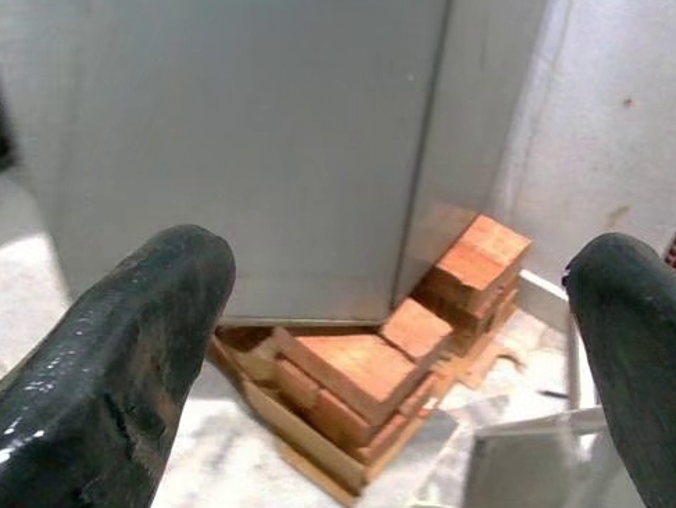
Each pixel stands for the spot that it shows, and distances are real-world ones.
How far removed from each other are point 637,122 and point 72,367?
0.952m

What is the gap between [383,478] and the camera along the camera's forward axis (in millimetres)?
868

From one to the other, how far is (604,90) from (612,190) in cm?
16.8

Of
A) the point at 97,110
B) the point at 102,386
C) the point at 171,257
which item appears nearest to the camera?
the point at 102,386

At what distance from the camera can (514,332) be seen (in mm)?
1119

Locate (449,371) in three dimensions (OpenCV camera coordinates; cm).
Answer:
(20.0, 21.1, 101.1)

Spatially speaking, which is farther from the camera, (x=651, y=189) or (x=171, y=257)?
(x=651, y=189)

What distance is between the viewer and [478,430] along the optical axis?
92.6 cm

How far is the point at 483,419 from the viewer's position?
957 millimetres

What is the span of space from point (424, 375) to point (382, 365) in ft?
0.402

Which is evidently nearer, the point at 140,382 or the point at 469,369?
the point at 140,382

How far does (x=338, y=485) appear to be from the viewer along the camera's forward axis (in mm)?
848

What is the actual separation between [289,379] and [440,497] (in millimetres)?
292

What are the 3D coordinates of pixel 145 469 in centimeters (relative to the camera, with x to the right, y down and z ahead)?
(-2.5, 2.8, 7.2)

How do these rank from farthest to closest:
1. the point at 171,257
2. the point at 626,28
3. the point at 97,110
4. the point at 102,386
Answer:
the point at 626,28 > the point at 97,110 > the point at 171,257 > the point at 102,386

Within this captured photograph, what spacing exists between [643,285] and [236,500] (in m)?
0.854

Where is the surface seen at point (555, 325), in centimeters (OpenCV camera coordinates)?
(44.0, 14.4, 112.0)

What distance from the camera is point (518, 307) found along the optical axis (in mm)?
1159

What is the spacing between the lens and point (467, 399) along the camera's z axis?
3.237 ft

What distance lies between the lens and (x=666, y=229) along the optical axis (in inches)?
35.22

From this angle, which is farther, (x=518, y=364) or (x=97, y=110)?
(x=518, y=364)

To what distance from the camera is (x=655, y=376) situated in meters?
0.075

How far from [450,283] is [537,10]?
0.450 m
